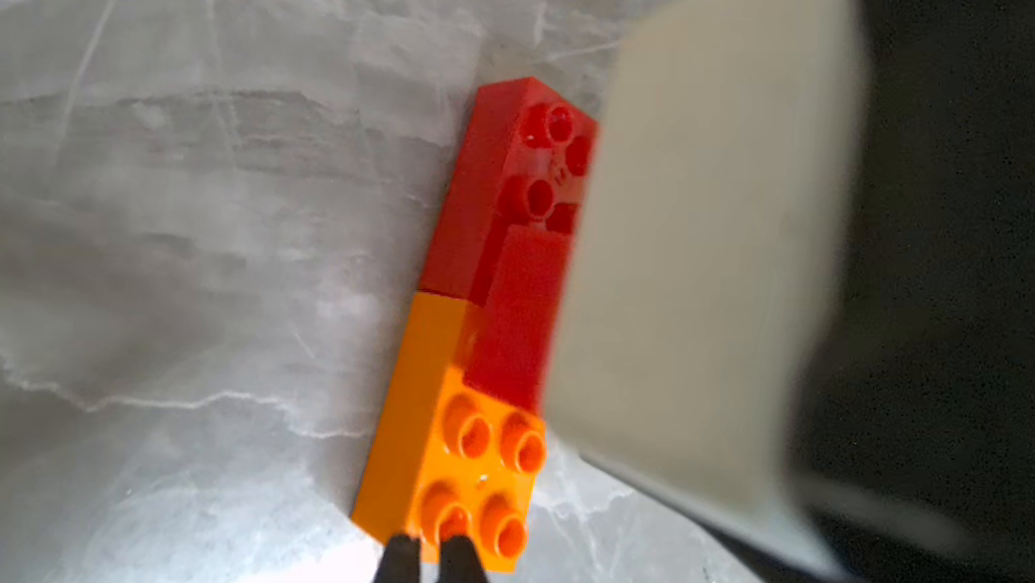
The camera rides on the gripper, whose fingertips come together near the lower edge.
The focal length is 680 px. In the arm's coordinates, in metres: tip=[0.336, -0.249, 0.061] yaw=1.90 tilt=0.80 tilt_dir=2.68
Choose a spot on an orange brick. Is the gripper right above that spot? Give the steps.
Orange brick: pixel (454, 465)
Going straight down, the gripper lands at: (278, 481)
Offset right in the image ≈ 0.029 m
Offset up in the image ≈ 0.003 m
Image right, in the arm's axes = (cos(yaw), sin(yaw)) = (cos(1.90), sin(1.90)) = (-0.323, 0.946)
Image up, in the arm's axes = (-sin(yaw), cos(yaw)) = (-0.946, -0.323)
Move = offset right × image right + offset up × image up = 0.029 × (-0.323, 0.946) + 0.003 × (-0.946, -0.323) = (-0.012, 0.026) m
New position = tip + move = (0.336, -0.249) + (-0.012, 0.026) = (0.324, -0.223) m
Length of the move = √((-0.012)² + 0.026²) = 0.029 m
Lined up (within 0.02 m)? 0.029 ≥ 0.02, so no
